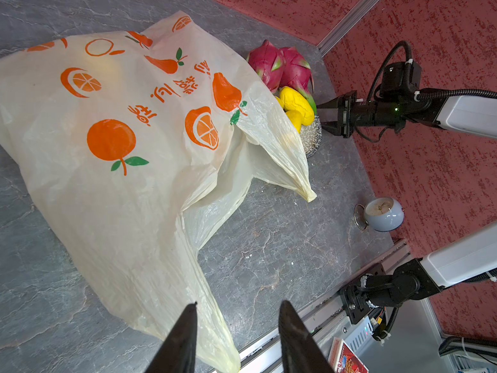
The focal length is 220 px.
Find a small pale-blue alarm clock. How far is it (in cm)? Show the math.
Pixel: (383, 214)
Edges: (379, 198), (379, 231)
Apparent size = 231 − 198 = 33 px
Physical size ≈ 8.4 cm
Depth = focal length × physical size / apparent size = 220 × 8.4 / 33 = 56.0 cm
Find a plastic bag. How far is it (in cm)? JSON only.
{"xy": [119, 150], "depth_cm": 20.4}
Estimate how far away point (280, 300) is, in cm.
38.9
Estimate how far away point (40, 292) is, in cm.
23.1
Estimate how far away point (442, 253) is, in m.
0.37
